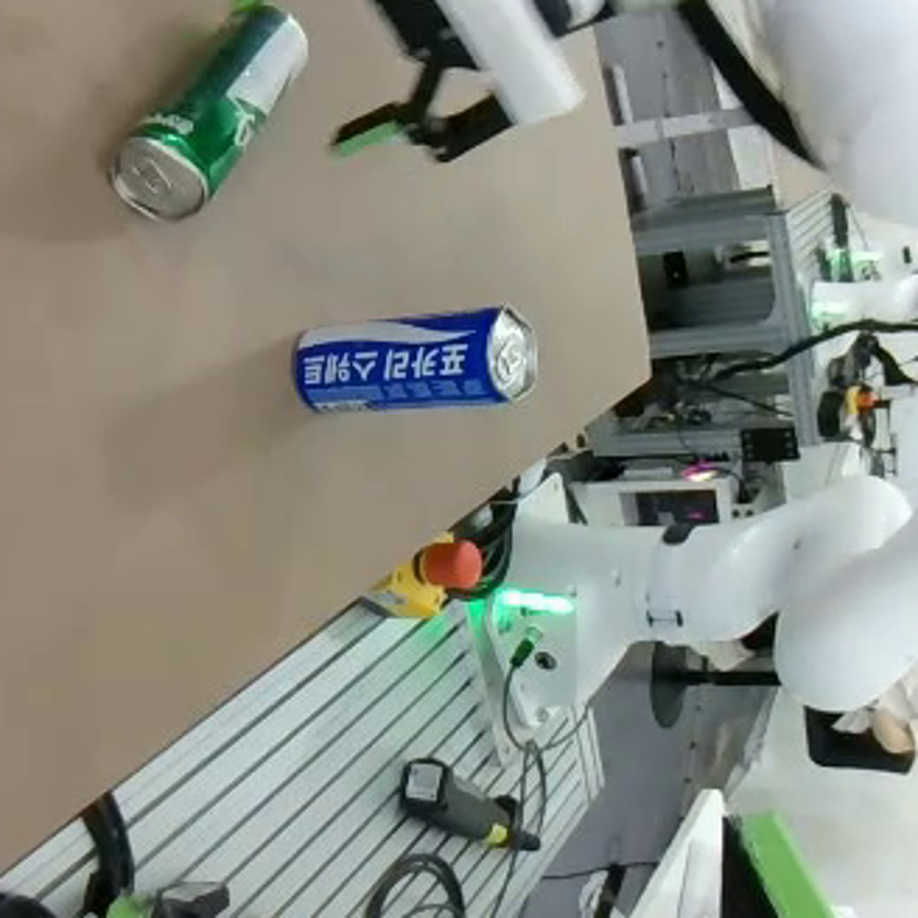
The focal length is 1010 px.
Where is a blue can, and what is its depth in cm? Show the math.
Pixel: (410, 362)
Edges: (292, 379), (537, 352)
Span in pixels = √((537 - 292)² + (379 - 352)²) = 246 px
Physical span ≈ 14.1 cm
Distance from the camera = focal length · physical span / span in pixels = 1010 · 14.1 / 246 = 57.9 cm
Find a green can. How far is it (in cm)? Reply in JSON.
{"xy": [208, 113], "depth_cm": 41.5}
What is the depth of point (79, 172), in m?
0.429
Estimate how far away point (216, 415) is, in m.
0.521
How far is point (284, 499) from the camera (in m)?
0.572
